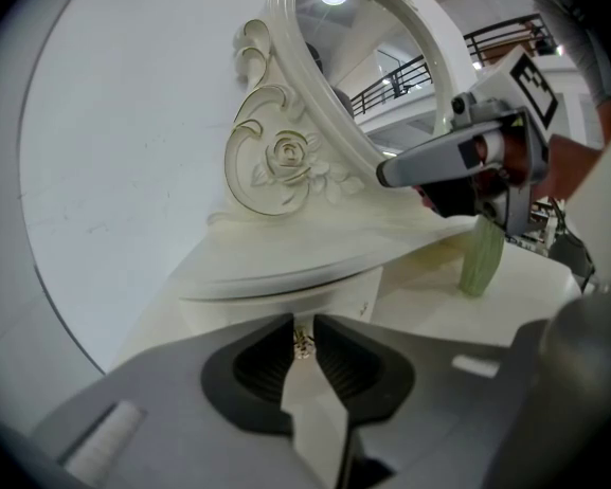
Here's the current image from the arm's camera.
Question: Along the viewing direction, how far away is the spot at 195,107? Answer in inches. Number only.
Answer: 6.4

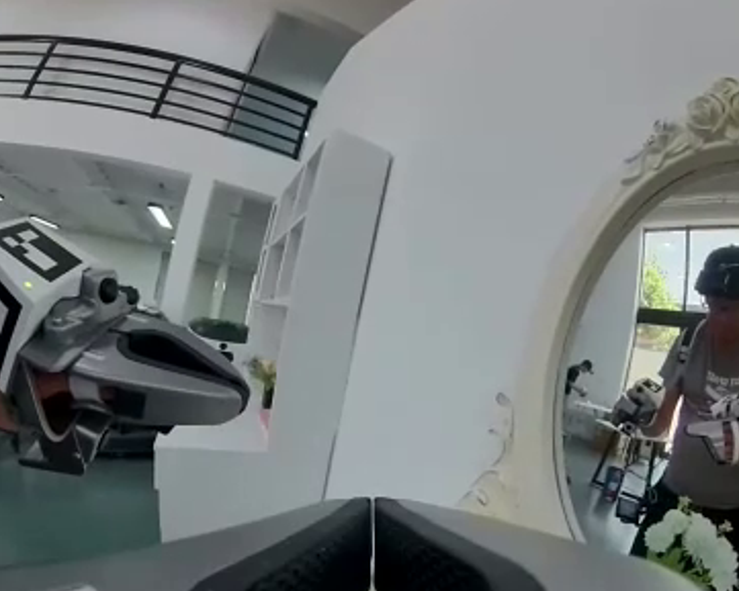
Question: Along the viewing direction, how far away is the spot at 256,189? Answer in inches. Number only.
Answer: 121.2

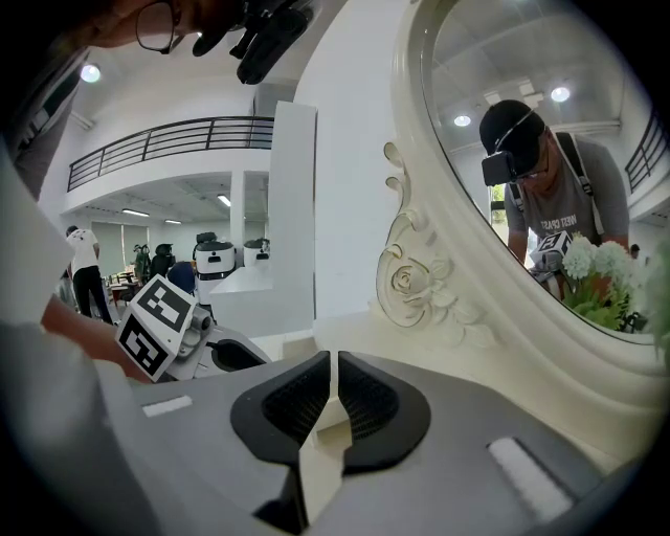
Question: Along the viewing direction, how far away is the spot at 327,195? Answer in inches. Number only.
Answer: 26.5

